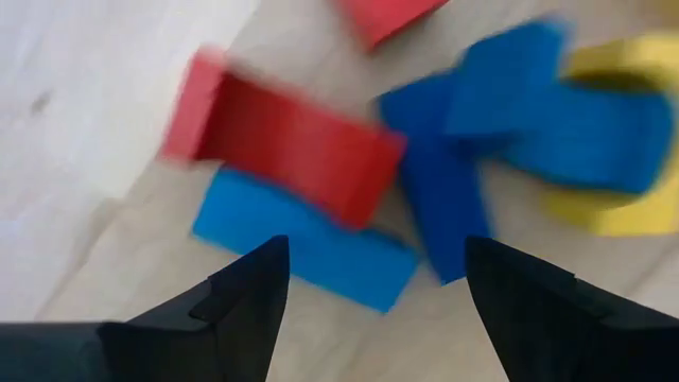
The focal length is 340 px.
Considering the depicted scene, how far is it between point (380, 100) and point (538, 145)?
0.052m

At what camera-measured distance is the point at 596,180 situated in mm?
108

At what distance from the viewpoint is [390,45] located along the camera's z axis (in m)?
0.116

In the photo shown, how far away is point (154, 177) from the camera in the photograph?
119 millimetres

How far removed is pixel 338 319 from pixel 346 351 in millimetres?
16

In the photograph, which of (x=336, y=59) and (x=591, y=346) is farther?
(x=336, y=59)

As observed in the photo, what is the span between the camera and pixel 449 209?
117 mm

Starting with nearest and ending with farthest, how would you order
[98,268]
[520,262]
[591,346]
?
[591,346] < [520,262] < [98,268]

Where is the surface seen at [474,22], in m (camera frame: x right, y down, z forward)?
(0.046, -0.059, 0.117)

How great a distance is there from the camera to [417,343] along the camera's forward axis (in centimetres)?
14.6

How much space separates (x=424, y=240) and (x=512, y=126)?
4.7 centimetres

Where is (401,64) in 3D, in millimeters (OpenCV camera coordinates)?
(20, -45, 118)

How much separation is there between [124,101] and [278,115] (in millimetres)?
55

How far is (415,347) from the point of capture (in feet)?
0.481

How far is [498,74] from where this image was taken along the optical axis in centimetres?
10.0

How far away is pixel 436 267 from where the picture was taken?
0.123 m
